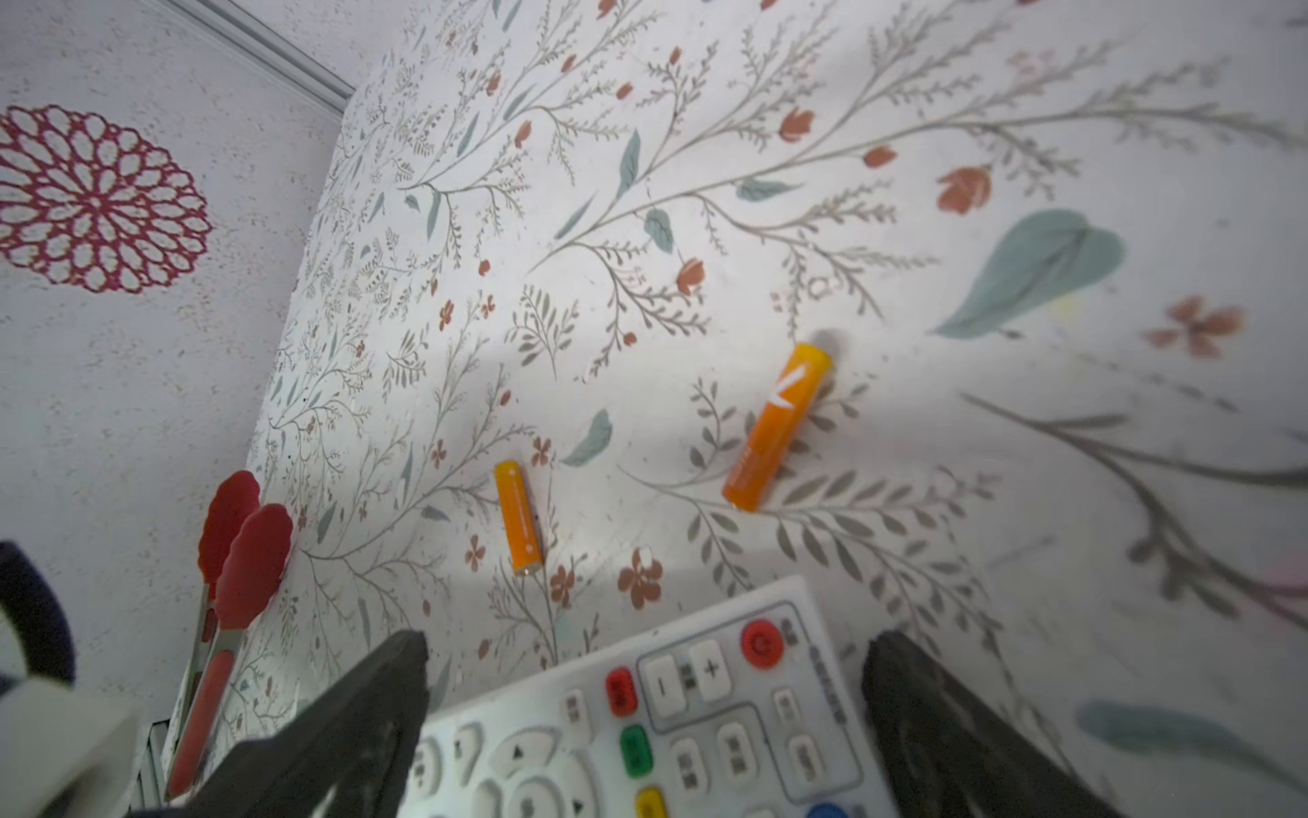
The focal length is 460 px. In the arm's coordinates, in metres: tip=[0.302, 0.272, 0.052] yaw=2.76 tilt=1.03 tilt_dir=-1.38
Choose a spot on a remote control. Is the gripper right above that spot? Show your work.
Remote control: at (702, 720)
Going straight down, the gripper lands at: (663, 653)
Offset right in the image ≈ 0.007 m
Offset up in the image ≈ -0.011 m
Image right, in the arm's axes = (cos(yaw), sin(yaw)) = (cos(2.76), sin(2.76)) = (-0.928, 0.372)
Image up, in the arm's axes = (-sin(yaw), cos(yaw)) = (-0.372, -0.928)
Move = offset right × image right + offset up × image up = 0.007 × (-0.928, 0.372) + (-0.011) × (-0.372, -0.928) = (-0.002, 0.013) m
Target = tip + move = (0.302, 0.272) + (-0.002, 0.013) = (0.300, 0.285) m
Length of the move = √((-0.002)² + 0.013²) = 0.013 m
Lined up (within 0.02 m)? 0.013 < 0.02, so yes
